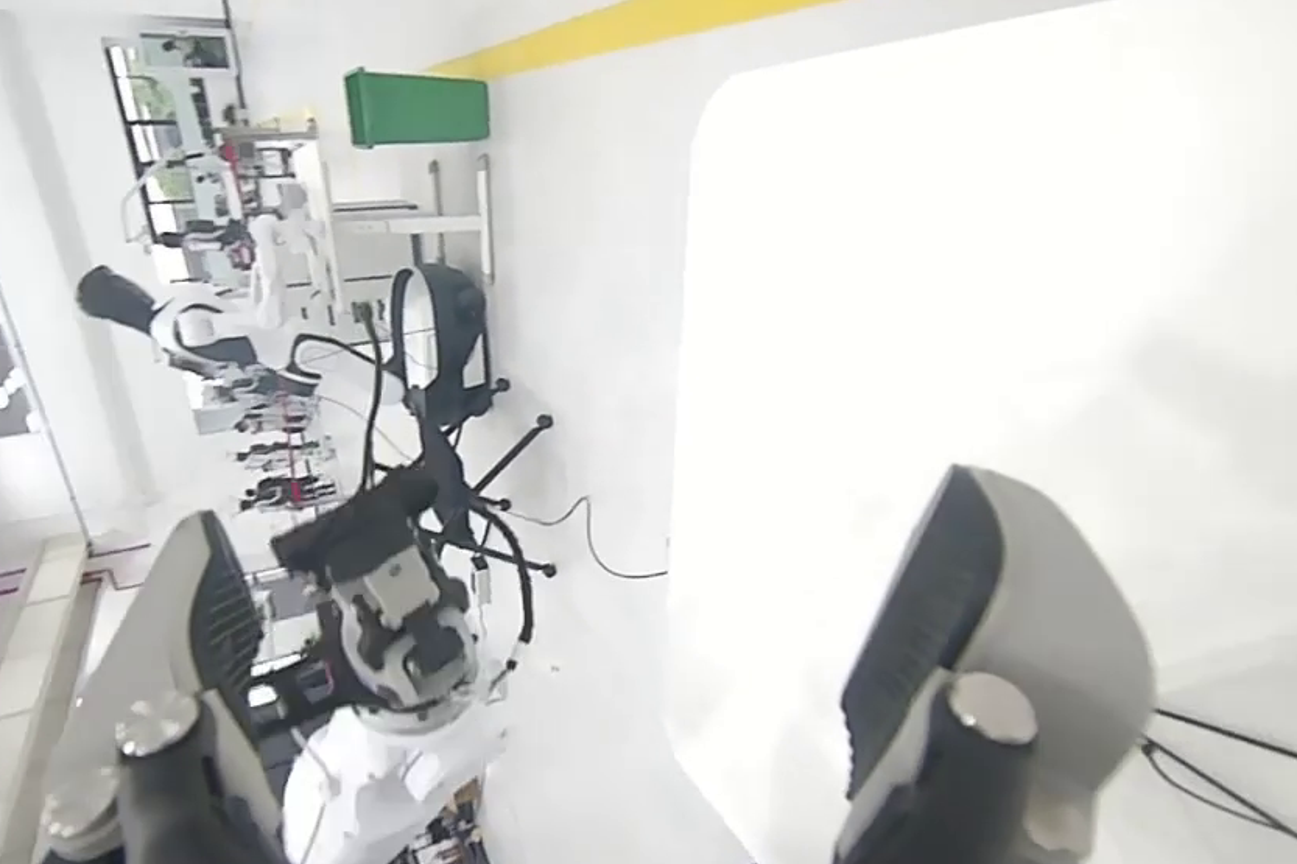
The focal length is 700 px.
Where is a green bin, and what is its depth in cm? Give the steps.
Pixel: (385, 106)
Opposite edges: (347, 109), (487, 102)
Apparent size = √((487 − 347)² + (109 − 102)²) = 140 px
Real size ≈ 50.1 cm
Distance = focal length × real size / apparent size = 700 × 50.1 / 140 = 250.5 cm
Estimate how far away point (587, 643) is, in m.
2.67
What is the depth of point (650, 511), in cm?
202.2
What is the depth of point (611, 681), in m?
2.53
